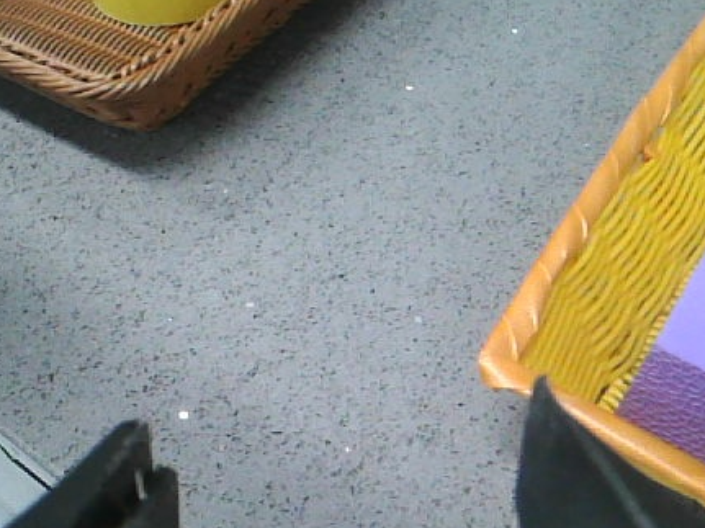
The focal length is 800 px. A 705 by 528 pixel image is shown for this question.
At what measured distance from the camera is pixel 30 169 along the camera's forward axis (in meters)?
0.45

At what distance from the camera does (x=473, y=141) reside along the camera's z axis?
1.476 ft

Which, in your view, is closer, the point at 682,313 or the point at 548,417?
the point at 548,417

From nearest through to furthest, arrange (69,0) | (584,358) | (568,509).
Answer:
(568,509), (584,358), (69,0)

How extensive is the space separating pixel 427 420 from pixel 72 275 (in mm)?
192

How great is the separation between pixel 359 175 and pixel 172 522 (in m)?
0.33

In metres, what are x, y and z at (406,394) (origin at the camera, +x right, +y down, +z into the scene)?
(0.023, 0.056, 0.349)

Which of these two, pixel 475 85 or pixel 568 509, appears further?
pixel 475 85

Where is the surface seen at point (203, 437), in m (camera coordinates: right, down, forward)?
(-0.063, 0.073, 0.341)

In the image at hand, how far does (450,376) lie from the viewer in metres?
0.35

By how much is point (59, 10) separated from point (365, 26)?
0.21 metres

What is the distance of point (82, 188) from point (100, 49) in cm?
11.3

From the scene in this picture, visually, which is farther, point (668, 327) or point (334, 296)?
point (334, 296)

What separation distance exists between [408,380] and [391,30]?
26.2cm

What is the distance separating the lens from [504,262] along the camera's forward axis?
0.39 metres

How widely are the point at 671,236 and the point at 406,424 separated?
0.15 metres

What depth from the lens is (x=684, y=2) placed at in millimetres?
523

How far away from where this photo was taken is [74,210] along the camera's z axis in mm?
430

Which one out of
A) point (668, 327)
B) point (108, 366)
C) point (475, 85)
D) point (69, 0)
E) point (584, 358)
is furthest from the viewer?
point (69, 0)

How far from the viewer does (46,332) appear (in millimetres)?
380

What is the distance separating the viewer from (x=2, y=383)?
36.2 centimetres

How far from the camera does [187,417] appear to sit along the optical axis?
347 mm

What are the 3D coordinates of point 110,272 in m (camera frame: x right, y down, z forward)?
(-0.122, 0.004, 0.401)
